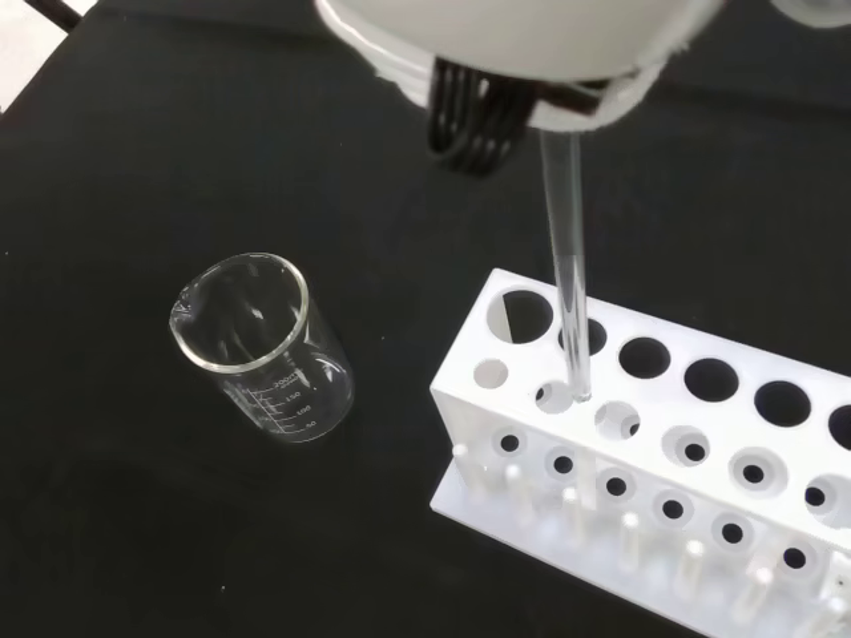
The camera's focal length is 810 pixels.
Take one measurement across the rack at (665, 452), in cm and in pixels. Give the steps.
Physical size ≈ 13.4 cm
Opposite edges: (614, 593), (696, 330)
Apparent size = √((696 - 614)² + (593 - 330)²) = 275 px
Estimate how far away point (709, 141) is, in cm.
52.7
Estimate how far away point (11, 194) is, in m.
0.622
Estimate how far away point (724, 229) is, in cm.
49.0
